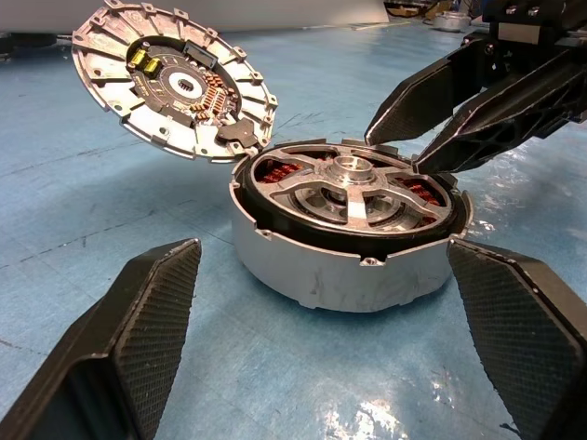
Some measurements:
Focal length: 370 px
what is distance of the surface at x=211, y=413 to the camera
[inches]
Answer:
4.0 inches
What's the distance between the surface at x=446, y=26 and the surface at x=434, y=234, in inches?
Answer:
40.0 inches
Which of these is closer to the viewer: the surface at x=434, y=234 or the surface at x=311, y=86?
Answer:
the surface at x=434, y=234
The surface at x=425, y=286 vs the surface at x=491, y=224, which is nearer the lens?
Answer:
the surface at x=425, y=286
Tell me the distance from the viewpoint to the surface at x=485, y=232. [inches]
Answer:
7.4 inches
